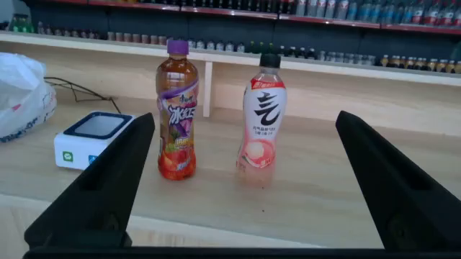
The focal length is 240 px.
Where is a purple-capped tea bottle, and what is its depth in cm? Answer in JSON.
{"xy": [177, 108], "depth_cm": 33.4}
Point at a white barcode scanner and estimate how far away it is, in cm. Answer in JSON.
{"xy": [93, 138], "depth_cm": 37.8}
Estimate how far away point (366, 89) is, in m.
0.634
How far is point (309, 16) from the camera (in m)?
1.801
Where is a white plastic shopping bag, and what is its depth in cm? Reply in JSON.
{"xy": [23, 97], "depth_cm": 52.7}
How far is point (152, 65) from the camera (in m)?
0.732
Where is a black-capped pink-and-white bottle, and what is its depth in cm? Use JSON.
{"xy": [263, 120], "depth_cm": 34.6}
